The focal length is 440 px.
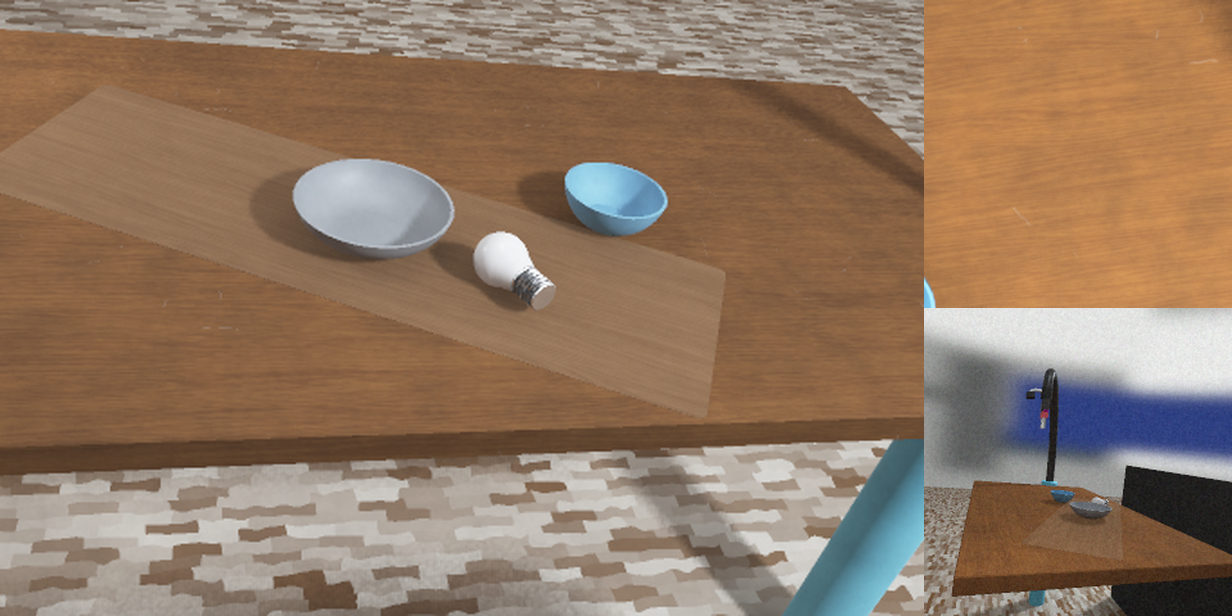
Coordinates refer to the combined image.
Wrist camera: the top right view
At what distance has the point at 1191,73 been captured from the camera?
41.3 cm

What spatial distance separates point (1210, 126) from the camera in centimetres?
41.7

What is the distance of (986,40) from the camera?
1.291 feet

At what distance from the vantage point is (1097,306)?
0.416 m

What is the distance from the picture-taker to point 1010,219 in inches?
15.90

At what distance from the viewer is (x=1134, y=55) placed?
1.335 feet

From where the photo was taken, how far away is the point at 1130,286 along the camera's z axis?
0.418 m

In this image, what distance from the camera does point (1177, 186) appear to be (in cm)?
41.7
